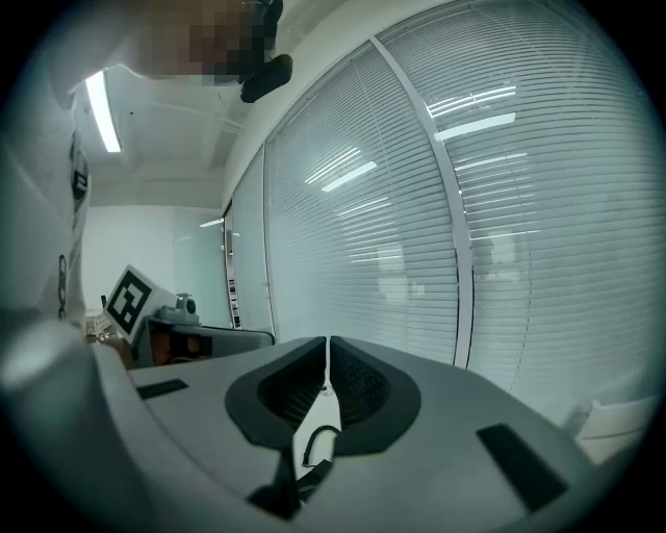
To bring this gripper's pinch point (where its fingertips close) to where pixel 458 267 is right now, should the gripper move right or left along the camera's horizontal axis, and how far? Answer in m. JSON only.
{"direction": "right", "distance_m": 0.327}

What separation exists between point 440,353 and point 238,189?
2.304 m

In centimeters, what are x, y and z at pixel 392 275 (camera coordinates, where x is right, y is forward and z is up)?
(18.7, 47.9, -3.9)

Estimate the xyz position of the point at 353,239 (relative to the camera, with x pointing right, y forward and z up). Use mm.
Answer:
(72, 576, 85)

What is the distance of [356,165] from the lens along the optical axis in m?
0.545

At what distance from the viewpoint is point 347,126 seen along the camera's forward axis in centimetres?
56.2

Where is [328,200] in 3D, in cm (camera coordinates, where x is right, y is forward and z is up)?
(-2.4, 65.5, 27.2)

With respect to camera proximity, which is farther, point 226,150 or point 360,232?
point 226,150

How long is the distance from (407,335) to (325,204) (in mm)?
602

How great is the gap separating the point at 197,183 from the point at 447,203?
3654mm

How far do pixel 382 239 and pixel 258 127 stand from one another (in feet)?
6.037

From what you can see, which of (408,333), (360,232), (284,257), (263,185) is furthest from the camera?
(263,185)

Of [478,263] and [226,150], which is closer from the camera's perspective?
[478,263]

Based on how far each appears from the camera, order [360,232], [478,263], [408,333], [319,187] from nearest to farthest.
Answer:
[478,263] < [408,333] < [360,232] < [319,187]

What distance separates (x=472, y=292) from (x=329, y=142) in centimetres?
80.9

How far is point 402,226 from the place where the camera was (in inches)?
17.73

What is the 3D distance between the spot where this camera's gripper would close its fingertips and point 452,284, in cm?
41.0

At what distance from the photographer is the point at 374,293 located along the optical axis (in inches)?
20.75

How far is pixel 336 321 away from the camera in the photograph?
64.9 centimetres

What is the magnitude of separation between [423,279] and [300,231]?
2.020ft

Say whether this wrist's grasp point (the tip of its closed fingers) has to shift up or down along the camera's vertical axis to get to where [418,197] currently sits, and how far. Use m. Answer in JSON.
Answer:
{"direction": "up", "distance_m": 0.245}

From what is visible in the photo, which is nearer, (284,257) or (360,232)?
(360,232)

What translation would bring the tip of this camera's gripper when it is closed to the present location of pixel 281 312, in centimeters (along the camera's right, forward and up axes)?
(-33.8, 87.5, -27.6)

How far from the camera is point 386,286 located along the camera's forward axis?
0.495 metres

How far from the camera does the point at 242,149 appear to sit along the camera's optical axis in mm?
1607

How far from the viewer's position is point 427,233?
0.401 m

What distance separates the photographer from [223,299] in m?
2.379
